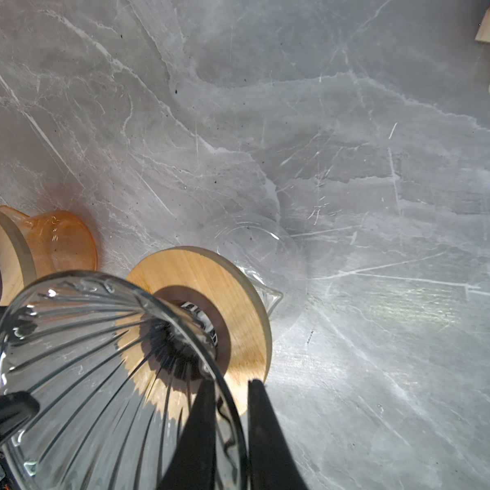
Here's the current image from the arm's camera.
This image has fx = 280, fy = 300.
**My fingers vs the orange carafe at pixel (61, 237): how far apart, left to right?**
left by 20.0 centimeters

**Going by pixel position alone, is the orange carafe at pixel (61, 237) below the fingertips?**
no

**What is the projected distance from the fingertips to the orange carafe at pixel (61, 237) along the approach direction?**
~22.6 centimeters

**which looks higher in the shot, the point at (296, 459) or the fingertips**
the fingertips

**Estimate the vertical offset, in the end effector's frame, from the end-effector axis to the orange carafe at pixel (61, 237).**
down by 5.7 centimeters

